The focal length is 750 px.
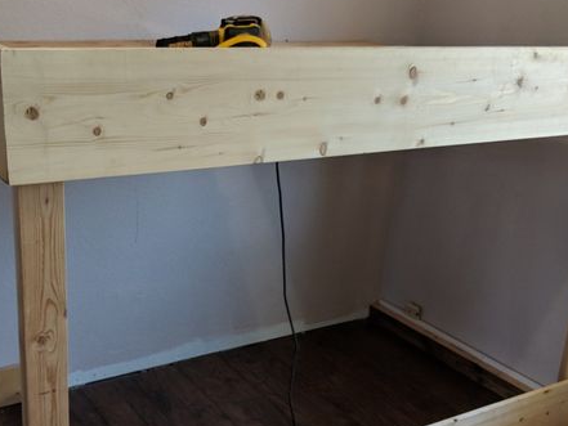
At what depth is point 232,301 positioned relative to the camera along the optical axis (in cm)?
259

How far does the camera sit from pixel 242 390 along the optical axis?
237 centimetres

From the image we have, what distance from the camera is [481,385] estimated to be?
2.52 meters

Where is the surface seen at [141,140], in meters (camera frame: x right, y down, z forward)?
(-0.24, -0.12, 1.23)

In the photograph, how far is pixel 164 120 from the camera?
125cm

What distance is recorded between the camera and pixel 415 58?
1545 mm

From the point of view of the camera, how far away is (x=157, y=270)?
238 cm

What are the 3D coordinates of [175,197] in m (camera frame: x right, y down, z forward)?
(-0.34, -0.05, 2.36)

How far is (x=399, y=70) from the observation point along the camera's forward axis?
1530 mm

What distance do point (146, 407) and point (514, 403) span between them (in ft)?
3.44

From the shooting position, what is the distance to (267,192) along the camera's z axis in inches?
101

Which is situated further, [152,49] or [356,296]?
[356,296]

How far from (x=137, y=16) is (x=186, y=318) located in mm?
987

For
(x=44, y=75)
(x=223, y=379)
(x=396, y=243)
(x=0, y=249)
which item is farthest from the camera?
(x=396, y=243)

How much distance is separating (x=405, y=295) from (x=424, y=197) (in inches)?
15.2

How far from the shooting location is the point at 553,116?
1.86m

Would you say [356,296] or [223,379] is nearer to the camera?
[223,379]

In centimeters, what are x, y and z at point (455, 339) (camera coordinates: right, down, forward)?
(61, 45, 273)

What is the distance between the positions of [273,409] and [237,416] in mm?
121

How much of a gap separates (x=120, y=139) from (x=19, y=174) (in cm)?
17

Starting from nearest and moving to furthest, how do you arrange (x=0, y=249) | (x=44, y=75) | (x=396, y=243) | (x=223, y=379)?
(x=44, y=75), (x=0, y=249), (x=223, y=379), (x=396, y=243)

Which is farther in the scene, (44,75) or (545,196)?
(545,196)

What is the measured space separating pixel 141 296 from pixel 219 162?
3.76 ft
